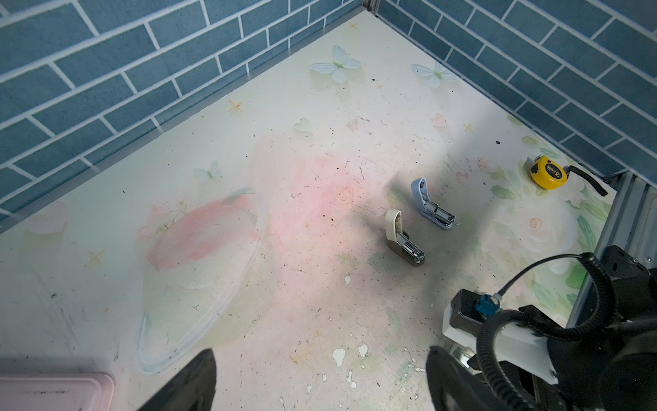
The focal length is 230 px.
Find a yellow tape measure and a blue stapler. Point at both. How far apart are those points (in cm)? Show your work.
Yellow tape measure: pixel (548, 174), depth ≈ 44.7 cm
Blue stapler: pixel (434, 213), depth ≈ 39.8 cm
Gap across the image ≈ 25.6 cm
Depth gap = 44.7 − 39.8 = 4.9 cm
Distance = √(gap across the image² + depth gap²) = √(25.6² + 4.9²) = 26.1 cm
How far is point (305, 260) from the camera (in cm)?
36.3
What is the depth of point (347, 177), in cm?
42.4
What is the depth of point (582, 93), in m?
0.476
